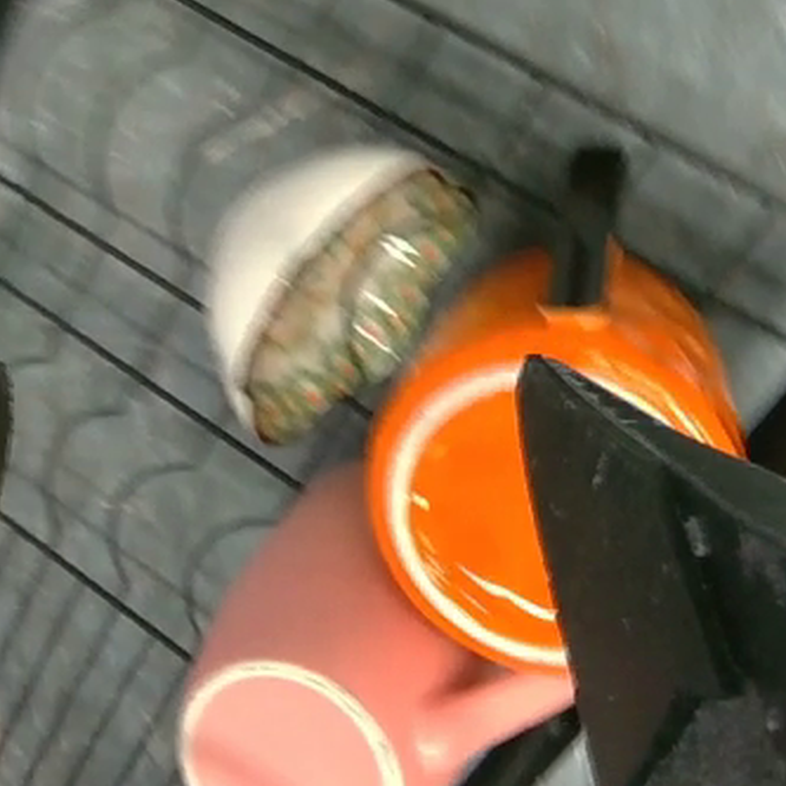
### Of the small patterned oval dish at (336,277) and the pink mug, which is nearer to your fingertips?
The pink mug is the closer one.

